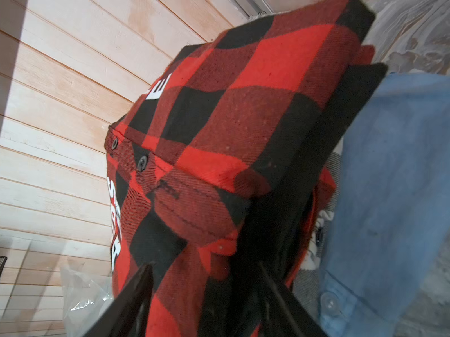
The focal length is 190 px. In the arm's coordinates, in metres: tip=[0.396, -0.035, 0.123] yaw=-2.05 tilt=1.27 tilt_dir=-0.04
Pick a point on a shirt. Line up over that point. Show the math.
Shirt: pixel (238, 116)
Going straight down, the gripper lands at: (207, 273)
Offset right in the picture ≈ 0.042 m
Offset up in the picture ≈ 0.061 m
Picture right, in the arm's axes = (cos(yaw), sin(yaw)) = (cos(-2.05), sin(-2.05)) = (-0.461, -0.887)
Picture up, in the arm's axes = (-sin(yaw), cos(yaw)) = (0.887, -0.461)
Move = offset right * picture right + offset up * picture up = 0.042 * (-0.461, -0.887) + 0.061 * (0.887, -0.461) = (0.035, -0.065) m
New position = tip + move = (0.396, -0.035) + (0.035, -0.065) = (0.431, -0.100) m
Distance to move = sqrt(0.035^2 + (-0.065)^2) = 0.074 m
Already lined up (within 0.02 m)? 0.074 >= 0.02, so no
